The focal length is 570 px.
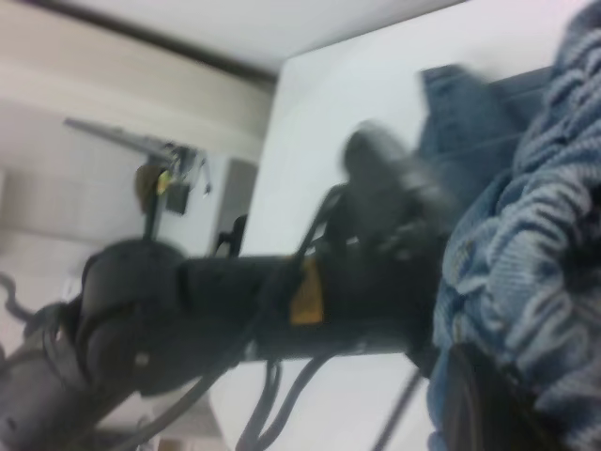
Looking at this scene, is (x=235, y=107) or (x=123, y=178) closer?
(x=235, y=107)

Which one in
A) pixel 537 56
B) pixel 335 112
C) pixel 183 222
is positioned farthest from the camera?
pixel 183 222

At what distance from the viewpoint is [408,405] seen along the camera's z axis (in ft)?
1.537

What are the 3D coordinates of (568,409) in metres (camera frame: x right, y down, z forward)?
(0.052, 0.034, 0.109)

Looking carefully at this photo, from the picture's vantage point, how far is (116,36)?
3.130 feet

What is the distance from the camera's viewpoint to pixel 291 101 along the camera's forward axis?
89.2cm

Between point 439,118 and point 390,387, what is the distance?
0.764 feet

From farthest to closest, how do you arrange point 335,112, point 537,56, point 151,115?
point 151,115 → point 335,112 → point 537,56

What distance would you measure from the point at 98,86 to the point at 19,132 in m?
2.055

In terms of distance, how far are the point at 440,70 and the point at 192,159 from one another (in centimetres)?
196.0

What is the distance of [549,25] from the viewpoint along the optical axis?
41.4 cm

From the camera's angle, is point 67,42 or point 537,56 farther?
point 67,42

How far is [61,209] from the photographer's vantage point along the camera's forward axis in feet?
9.786

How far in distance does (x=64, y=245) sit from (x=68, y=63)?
7.605 ft

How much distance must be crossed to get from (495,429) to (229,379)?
86.0 cm

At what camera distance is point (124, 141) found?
8.133 feet

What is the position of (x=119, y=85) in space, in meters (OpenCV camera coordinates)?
(-0.299, -0.248, 0.980)

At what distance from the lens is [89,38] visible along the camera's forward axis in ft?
3.070

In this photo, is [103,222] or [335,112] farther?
[103,222]

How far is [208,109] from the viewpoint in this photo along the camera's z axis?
103.8cm

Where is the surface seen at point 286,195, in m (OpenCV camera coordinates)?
(-0.013, -0.051, 0.836)

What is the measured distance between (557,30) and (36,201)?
2.930 meters

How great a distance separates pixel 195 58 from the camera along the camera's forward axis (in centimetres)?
104.7
